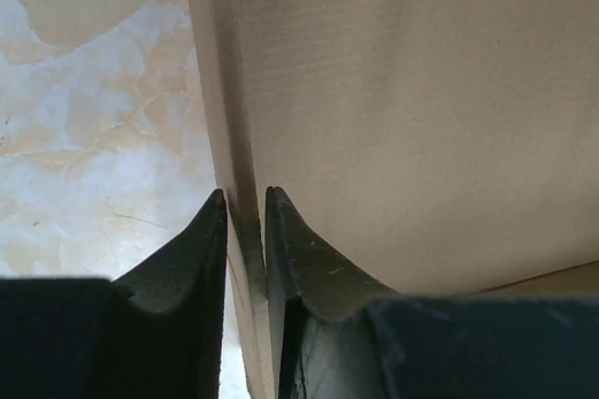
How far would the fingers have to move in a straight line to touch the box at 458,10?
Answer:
approx 101 mm
